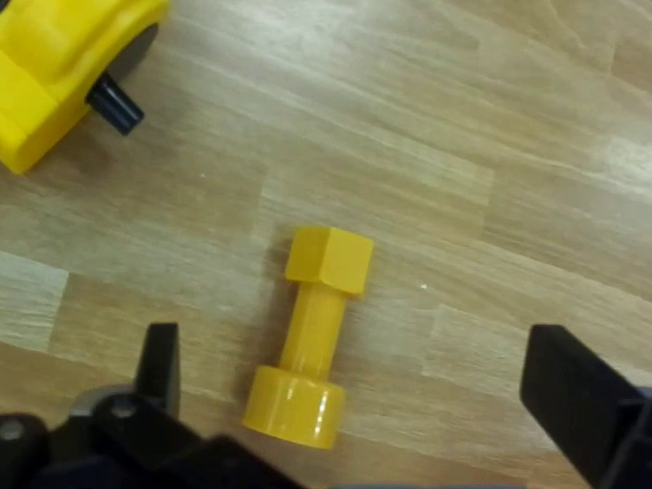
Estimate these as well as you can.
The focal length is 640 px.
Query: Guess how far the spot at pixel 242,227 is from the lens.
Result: 21.5 cm
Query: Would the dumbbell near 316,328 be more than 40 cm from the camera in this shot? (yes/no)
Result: no
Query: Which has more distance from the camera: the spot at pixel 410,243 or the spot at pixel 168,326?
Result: the spot at pixel 410,243
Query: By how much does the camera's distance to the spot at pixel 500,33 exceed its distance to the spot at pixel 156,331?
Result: 11.3 cm
